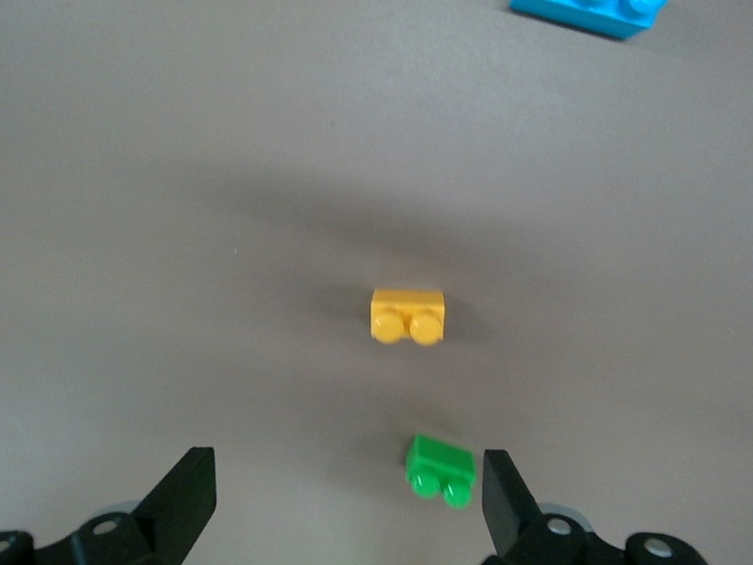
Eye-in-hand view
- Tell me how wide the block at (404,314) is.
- 6.2 centimeters
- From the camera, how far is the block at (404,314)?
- 38.4 centimeters
